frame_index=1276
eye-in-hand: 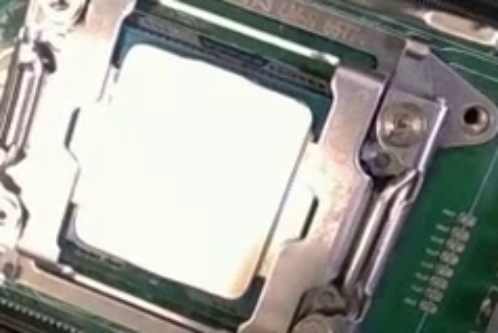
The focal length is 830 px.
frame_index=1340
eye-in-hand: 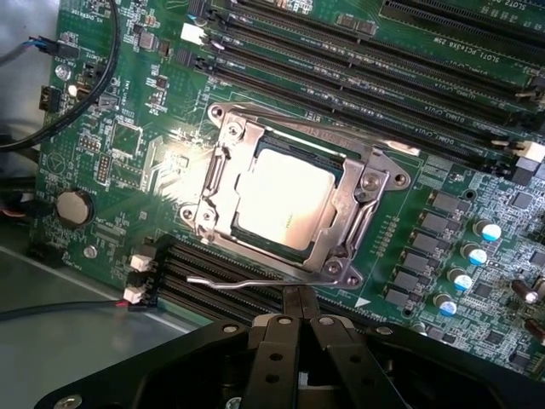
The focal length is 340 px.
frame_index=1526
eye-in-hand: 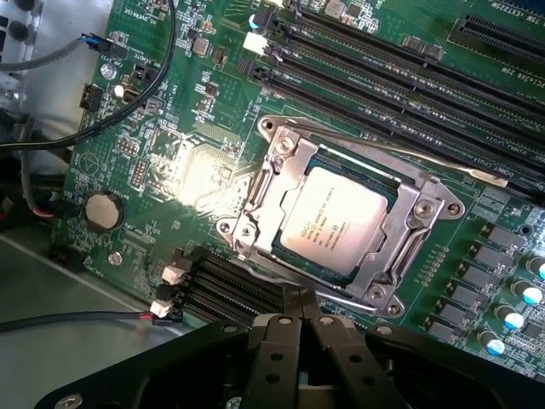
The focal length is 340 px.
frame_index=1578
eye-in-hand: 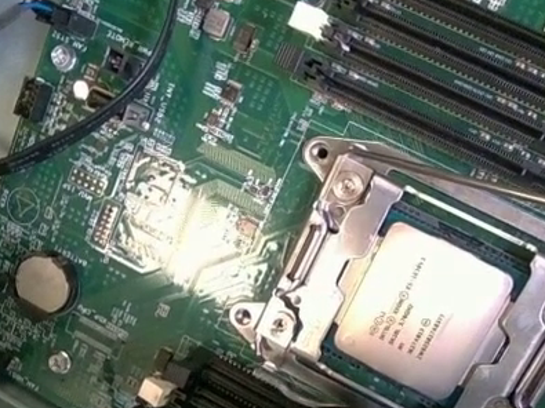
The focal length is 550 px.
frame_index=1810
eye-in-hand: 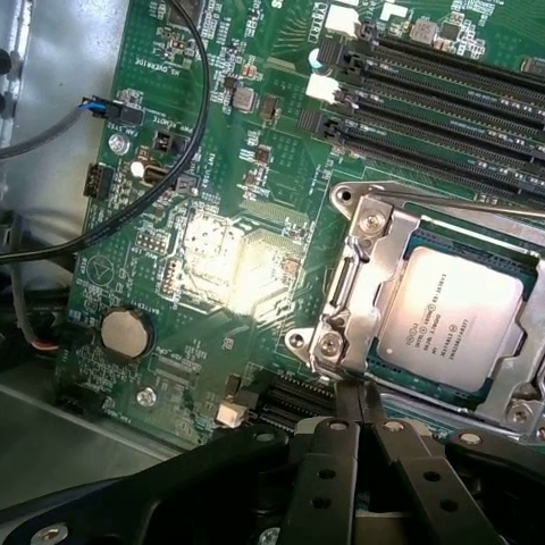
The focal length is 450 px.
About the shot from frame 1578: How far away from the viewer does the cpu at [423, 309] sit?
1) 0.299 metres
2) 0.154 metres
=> 2)
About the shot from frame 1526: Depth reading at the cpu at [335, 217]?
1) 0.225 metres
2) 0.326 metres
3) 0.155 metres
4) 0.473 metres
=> 3)
